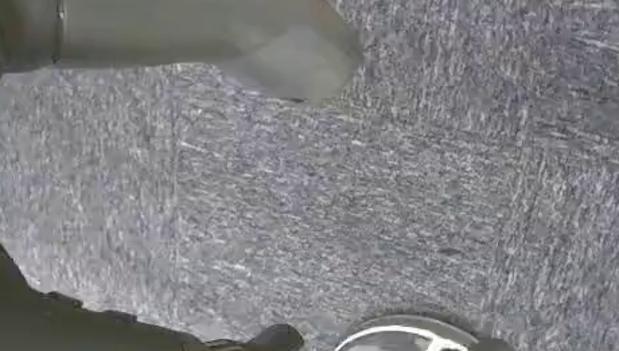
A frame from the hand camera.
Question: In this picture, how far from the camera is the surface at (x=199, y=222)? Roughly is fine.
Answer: Its depth is about 98 cm.

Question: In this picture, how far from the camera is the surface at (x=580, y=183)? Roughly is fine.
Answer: Its depth is about 66 cm.

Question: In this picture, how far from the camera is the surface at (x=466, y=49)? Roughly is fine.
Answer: Its depth is about 69 cm.

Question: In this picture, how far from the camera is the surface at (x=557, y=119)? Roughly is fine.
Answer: Its depth is about 66 cm.

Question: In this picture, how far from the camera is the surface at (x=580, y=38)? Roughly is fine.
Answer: Its depth is about 62 cm.

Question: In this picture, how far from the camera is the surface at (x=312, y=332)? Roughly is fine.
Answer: Its depth is about 94 cm.

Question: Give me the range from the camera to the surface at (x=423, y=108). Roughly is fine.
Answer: Approximately 73 cm.

